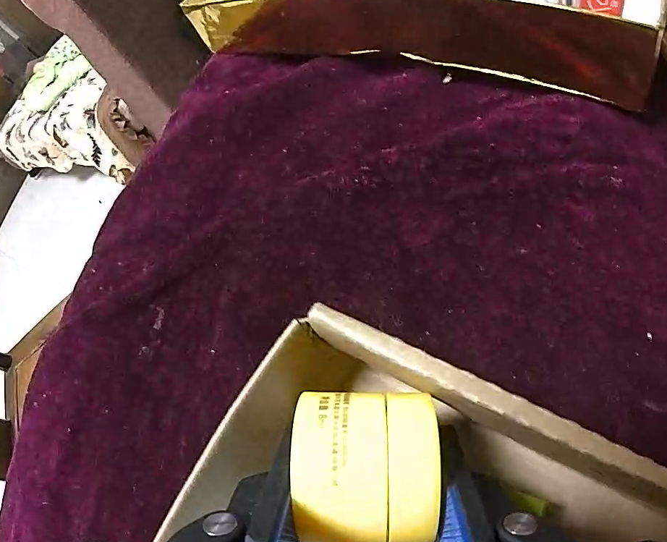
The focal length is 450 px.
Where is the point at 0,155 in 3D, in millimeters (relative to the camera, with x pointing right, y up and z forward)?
(-1893, 724, 1965)

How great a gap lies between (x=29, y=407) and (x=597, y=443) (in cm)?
25.2

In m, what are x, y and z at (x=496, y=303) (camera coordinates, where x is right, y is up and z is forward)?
(0.050, -0.009, 0.132)

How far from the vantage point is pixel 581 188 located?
13.5 cm

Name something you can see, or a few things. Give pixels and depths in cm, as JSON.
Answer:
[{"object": "cardboard box", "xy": [570, 425], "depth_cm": 7.7}, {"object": "gold box", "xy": [432, 35], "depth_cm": 16.3}, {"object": "yellow tape roll", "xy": [363, 469], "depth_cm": 8.5}, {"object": "tabletop", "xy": [532, 200], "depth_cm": 14.0}]

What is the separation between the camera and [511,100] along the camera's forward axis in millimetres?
158

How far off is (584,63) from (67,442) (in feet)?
0.884

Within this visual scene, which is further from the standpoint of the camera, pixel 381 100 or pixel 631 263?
pixel 381 100

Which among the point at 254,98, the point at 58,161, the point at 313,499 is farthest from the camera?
the point at 58,161

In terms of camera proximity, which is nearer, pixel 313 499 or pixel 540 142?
pixel 313 499

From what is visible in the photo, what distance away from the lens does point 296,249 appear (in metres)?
0.167

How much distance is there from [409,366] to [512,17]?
0.424 feet

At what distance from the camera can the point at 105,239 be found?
0.214m

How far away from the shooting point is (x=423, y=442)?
8.8cm

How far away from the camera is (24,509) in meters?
0.169

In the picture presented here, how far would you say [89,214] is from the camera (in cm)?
166.7

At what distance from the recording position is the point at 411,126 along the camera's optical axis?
0.557 feet

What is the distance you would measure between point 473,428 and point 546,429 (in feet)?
0.131
